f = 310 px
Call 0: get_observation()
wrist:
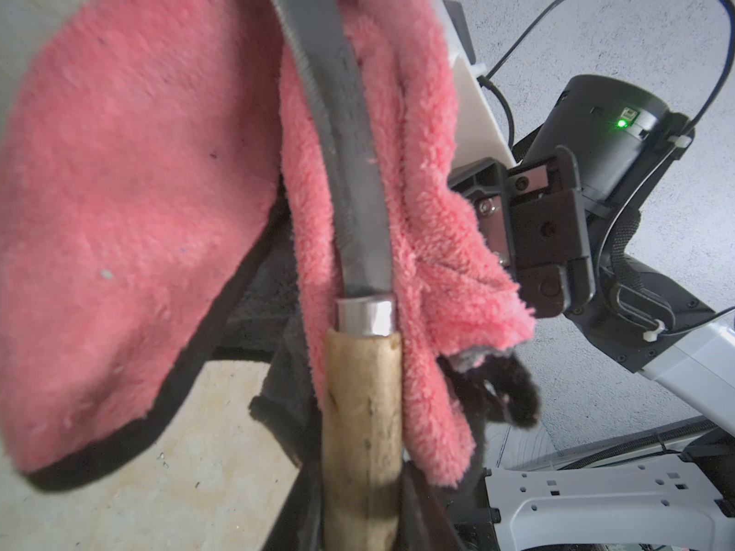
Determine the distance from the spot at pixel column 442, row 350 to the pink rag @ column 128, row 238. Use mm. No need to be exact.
72
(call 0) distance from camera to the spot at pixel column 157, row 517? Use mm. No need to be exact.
201
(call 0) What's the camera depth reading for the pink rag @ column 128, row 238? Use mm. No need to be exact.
61
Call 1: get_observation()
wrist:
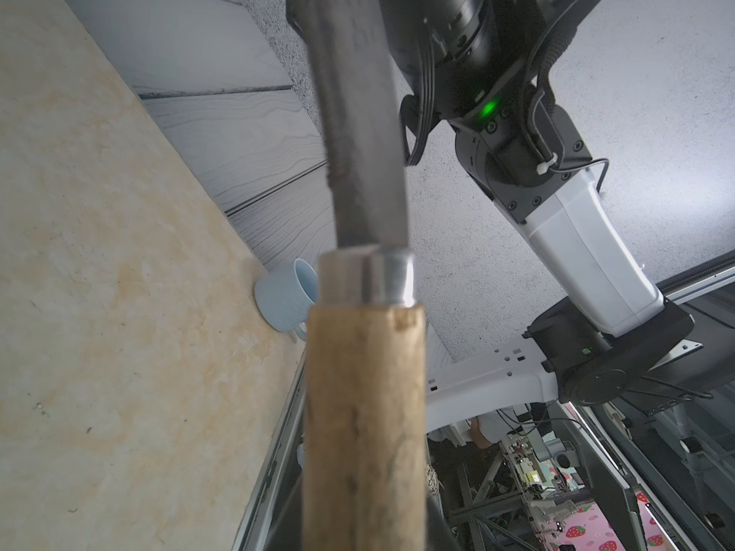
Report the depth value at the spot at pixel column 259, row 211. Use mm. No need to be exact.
600
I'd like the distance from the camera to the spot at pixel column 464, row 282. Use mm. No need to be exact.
659
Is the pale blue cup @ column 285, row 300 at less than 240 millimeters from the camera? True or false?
False
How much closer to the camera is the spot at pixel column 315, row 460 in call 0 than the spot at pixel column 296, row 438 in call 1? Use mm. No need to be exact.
365
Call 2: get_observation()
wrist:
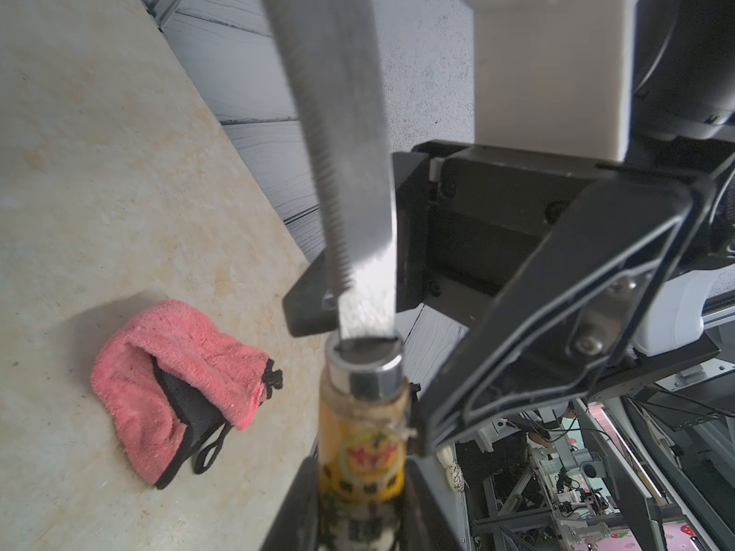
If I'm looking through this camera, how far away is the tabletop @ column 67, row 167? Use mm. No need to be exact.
292
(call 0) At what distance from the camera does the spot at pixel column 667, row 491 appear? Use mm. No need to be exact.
286
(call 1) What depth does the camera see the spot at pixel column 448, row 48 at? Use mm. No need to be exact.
191
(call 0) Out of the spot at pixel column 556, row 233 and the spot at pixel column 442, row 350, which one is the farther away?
spot at pixel column 556, row 233
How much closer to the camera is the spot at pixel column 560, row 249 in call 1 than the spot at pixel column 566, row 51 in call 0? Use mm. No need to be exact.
211
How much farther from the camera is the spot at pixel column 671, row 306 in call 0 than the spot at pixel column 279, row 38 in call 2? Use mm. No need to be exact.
178
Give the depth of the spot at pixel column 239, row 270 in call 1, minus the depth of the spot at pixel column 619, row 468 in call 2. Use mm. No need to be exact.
-98
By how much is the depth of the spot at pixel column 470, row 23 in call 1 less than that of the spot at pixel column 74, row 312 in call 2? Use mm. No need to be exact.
59
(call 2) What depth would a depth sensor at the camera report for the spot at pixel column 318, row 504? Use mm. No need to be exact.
74
